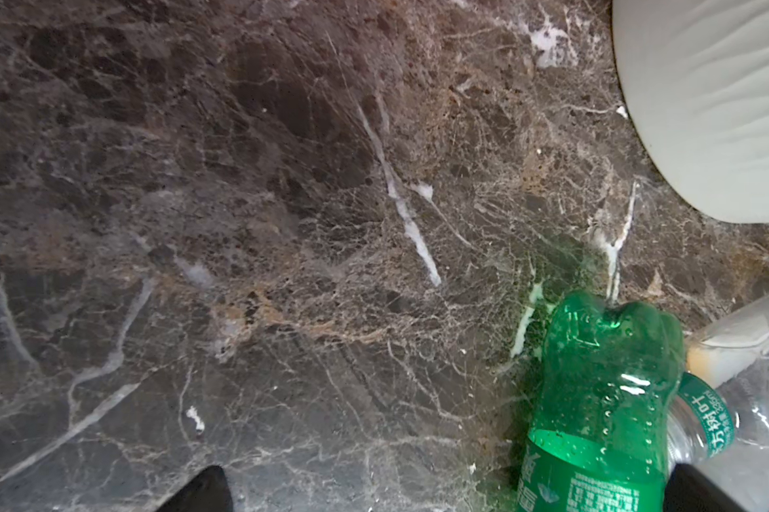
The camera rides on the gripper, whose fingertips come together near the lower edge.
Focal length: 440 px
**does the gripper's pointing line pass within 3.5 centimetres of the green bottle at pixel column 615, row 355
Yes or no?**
No.

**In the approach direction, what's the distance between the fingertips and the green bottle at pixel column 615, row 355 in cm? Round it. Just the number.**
8

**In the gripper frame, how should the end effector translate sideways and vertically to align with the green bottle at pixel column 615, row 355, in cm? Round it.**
right 7 / down 4

